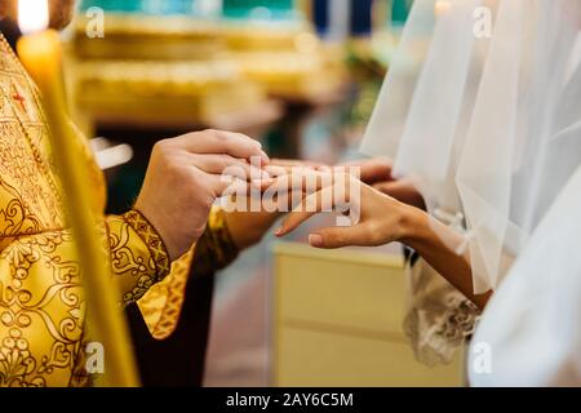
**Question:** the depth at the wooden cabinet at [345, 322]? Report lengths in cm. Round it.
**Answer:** 297 centimeters.

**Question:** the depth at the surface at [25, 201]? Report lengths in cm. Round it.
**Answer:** 182 centimeters.

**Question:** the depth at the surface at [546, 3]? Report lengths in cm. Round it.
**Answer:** 193 centimeters.

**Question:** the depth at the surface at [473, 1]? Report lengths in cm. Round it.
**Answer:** 198 centimeters.

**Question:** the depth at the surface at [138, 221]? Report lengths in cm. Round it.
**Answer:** 185 centimeters.

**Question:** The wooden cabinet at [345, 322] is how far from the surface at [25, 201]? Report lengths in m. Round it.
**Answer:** 1.28 meters.

